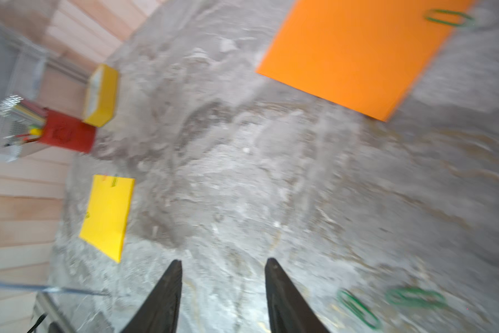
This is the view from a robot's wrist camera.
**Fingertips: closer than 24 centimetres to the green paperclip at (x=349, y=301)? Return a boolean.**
true

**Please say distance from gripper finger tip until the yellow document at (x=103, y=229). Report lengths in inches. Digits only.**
17

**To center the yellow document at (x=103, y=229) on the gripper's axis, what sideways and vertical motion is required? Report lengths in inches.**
11 left / 9 down

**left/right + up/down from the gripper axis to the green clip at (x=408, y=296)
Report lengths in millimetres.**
125 right / 44 down

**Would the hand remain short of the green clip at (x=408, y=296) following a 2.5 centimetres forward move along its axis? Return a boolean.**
false

